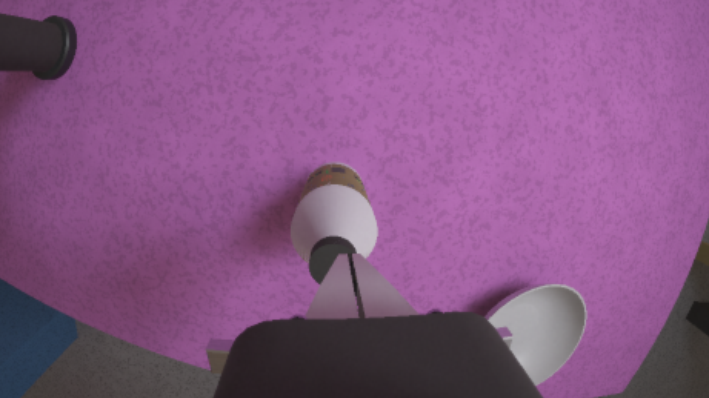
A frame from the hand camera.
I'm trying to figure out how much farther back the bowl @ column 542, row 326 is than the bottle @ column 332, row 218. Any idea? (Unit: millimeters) 225
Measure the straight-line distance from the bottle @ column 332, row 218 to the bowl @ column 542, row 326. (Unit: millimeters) 420
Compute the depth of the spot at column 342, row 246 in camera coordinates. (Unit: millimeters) 201
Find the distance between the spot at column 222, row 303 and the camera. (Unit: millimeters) 420
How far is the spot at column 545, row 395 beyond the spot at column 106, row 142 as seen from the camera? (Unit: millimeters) 157
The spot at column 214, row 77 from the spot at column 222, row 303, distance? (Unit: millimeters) 285
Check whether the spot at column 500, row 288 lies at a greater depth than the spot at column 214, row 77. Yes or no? yes
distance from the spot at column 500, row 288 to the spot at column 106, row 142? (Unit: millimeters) 553
